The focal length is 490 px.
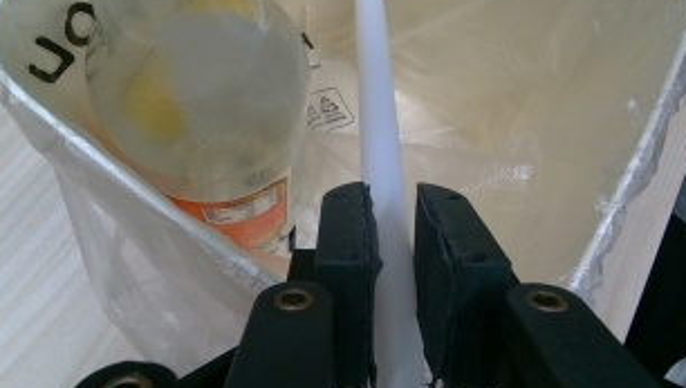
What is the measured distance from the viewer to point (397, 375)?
3.40 inches

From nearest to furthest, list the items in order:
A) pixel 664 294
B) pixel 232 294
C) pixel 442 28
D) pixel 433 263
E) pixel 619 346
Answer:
pixel 619 346 → pixel 433 263 → pixel 232 294 → pixel 442 28 → pixel 664 294

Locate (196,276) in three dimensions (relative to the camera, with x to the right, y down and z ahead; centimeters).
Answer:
(-3.4, 1.9, 11.2)

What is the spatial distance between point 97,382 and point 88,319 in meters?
0.196

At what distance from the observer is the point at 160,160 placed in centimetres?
13.1

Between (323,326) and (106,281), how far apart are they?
20.6cm

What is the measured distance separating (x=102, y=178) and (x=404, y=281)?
70mm

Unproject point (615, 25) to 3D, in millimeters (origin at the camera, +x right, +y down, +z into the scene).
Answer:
(95, -59, 169)

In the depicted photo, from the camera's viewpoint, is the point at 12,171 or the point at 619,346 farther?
the point at 12,171

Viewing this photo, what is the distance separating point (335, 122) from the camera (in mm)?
265

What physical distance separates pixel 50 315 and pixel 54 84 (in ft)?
0.445

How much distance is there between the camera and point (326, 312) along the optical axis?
6.8 cm

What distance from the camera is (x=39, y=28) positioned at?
0.426 feet

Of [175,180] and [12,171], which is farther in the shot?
[12,171]

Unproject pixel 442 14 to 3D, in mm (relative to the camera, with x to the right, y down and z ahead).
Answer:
(45, -80, 217)

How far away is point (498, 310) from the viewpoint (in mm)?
77

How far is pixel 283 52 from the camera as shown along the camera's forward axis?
128 mm

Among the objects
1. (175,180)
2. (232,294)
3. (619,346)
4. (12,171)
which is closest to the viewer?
(619,346)

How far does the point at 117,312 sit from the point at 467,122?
19.8 centimetres

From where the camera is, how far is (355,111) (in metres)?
0.268

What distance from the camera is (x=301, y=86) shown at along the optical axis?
14.0cm

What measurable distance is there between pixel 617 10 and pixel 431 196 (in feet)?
0.399

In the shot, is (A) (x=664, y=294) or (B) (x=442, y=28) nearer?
(B) (x=442, y=28)
